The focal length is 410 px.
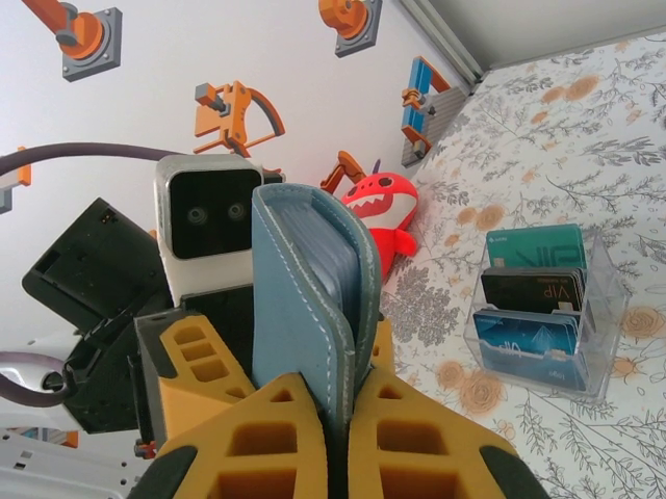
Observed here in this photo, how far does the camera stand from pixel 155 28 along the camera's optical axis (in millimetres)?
606

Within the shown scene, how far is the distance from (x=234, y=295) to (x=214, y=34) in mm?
585

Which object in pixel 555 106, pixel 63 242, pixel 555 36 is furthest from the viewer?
pixel 555 36

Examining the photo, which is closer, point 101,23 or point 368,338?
point 368,338

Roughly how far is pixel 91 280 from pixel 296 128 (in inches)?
21.34

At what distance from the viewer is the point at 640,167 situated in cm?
38.7

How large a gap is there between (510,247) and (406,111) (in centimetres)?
48.6

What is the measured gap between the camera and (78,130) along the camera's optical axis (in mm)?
600

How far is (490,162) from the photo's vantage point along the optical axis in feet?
1.87

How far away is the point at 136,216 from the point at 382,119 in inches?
18.22

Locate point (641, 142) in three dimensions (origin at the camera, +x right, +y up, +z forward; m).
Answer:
(0.304, 0.105, 0.402)

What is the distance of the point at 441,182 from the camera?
0.64 metres

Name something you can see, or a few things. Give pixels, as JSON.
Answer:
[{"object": "clear stand", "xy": [598, 312]}]

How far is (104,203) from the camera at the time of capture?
233mm

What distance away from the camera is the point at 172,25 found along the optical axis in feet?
2.01

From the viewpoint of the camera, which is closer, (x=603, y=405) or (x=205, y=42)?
(x=603, y=405)

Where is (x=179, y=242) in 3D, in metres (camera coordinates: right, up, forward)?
(-0.068, 0.003, 0.179)

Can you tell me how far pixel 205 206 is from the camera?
178 millimetres
